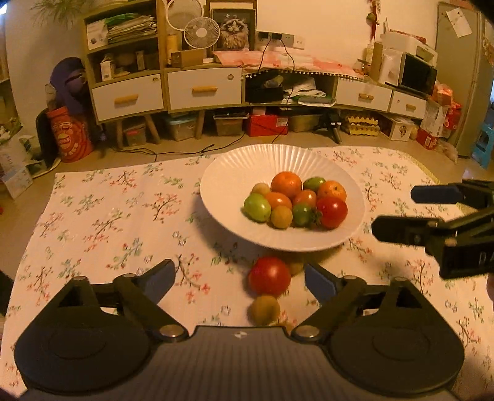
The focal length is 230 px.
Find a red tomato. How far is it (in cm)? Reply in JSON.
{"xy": [269, 276], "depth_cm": 20.0}
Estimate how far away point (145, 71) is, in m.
0.885
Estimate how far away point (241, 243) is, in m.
0.262
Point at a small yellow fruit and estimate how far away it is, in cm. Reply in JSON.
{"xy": [265, 309], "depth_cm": 18.5}
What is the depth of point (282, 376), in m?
0.044
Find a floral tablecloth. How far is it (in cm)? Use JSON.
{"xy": [108, 216], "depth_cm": 28.5}
